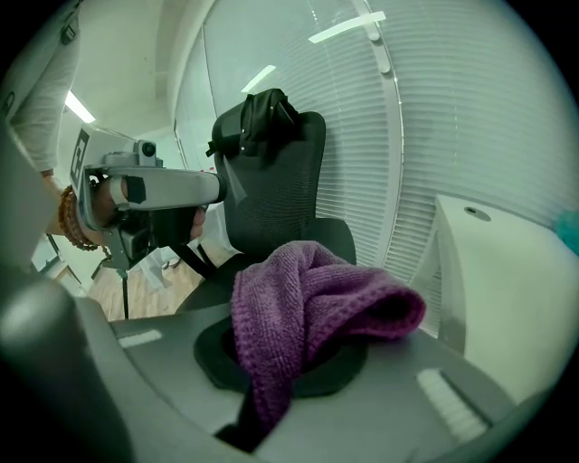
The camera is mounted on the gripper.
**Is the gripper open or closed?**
Can't tell from this view

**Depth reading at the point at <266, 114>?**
359 mm

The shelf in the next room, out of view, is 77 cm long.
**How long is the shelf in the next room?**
The shelf in the next room is 77 cm long.

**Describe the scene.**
A wrist or gripper camera looks out over a grey surface with a purple knitted cloth draped on a dark object. Behind it are a black office chair and glass partitions with blinds, with a white cabinet-like object on the right. On the left, a person's hand with a beaded bracelet holds a grey and black device.

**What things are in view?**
Purple knitted cloth, black chair, handheld device, hand, bracelet, blinds, white cabinet-like object

